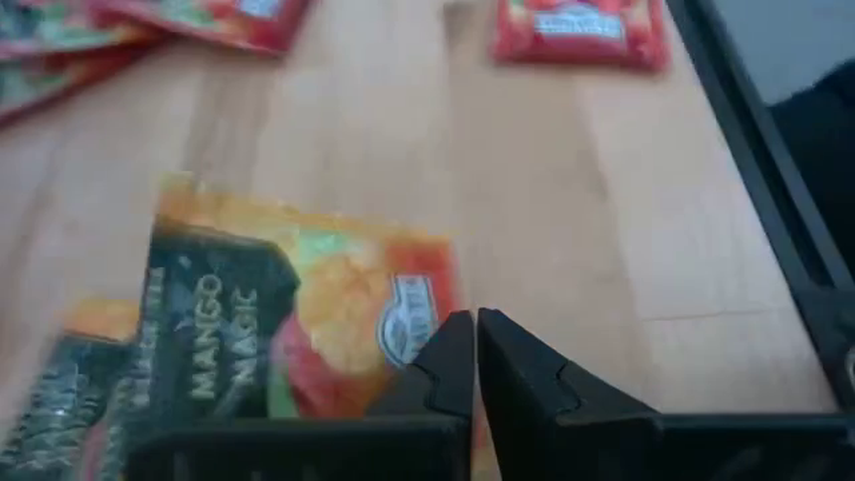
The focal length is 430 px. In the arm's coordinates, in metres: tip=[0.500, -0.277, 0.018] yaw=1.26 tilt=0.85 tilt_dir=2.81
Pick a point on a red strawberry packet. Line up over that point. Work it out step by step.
Red strawberry packet: pixel (48, 27)
Going straight down, the gripper lands at: (465, 337)
Gap right in the image ~ -0.159 m
Gap up in the image ~ 0.120 m
Image right, in the arm's axes = (cos(yaw), sin(yaw)) = (cos(1.26), sin(1.26)) = (0.306, 0.952)
Image up, in the arm's axes = (-sin(yaw), cos(yaw)) = (-0.952, 0.306)
Move = gap right * image right + gap up * image up = -0.159 * (0.306, 0.952) + 0.120 * (-0.952, 0.306) = (-0.163, -0.115) m
Goal = tip + move = (0.500, -0.277) + (-0.163, -0.115) = (0.337, -0.392) m
Distance to move = sqrt((-0.163)**2 + (-0.115)**2) = 0.199 m
Lined up already (within 0.02 m)? 0.199 >= 0.02, so no
